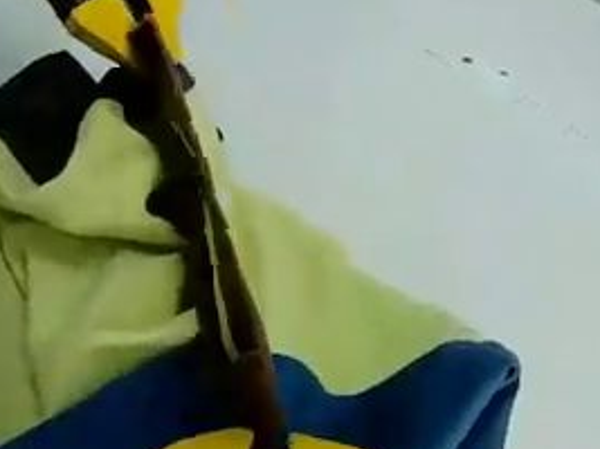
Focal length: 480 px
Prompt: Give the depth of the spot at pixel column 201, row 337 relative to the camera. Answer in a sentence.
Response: The camera is 5.5 inches from the spot at pixel column 201, row 337.

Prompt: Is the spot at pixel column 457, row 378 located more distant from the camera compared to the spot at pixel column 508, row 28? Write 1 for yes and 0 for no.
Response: 0

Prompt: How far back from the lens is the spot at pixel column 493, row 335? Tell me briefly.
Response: Somewhere near 7.4 inches.

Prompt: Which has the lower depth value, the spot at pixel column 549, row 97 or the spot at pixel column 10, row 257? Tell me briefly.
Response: The spot at pixel column 10, row 257 sits closer.

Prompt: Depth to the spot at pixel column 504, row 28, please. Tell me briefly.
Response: The depth is 16.7 inches.

